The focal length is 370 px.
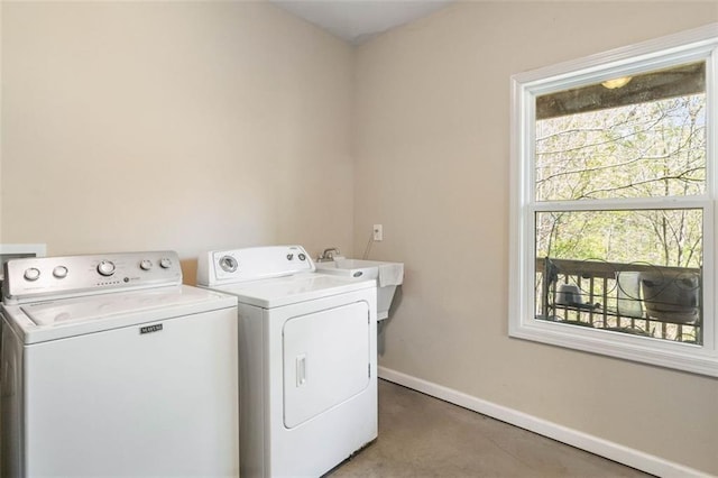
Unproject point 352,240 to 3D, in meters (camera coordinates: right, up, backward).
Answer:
(-0.05, -0.01, -2.99)

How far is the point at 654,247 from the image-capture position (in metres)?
1.78

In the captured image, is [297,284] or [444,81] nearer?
[297,284]

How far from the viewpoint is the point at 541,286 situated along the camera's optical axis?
2.14m

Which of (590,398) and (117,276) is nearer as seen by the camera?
(117,276)

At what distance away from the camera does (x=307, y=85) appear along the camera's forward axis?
8.64 feet

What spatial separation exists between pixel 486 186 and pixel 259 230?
4.72ft

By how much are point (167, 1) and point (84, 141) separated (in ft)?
2.87

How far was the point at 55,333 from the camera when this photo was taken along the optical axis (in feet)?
3.48

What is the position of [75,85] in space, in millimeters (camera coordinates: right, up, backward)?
(-1277, 691, -1672)

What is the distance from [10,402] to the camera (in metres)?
1.19

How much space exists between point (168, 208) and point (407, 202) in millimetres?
1509

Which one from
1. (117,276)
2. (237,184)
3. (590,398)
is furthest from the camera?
(237,184)

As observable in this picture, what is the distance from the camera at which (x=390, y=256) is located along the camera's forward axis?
9.03 feet

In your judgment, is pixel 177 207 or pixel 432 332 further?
pixel 432 332

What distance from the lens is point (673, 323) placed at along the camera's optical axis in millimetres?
1744

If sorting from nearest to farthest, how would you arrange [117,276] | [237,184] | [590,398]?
[117,276] < [590,398] < [237,184]

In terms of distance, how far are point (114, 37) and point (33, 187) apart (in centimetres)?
80

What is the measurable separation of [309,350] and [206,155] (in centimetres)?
127

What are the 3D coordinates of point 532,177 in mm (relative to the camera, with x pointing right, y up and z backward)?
(998, 352, -2135)

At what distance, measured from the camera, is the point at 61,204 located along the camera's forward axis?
1641 millimetres

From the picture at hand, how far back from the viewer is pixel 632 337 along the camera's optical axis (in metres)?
1.82

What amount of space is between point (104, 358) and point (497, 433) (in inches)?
76.2
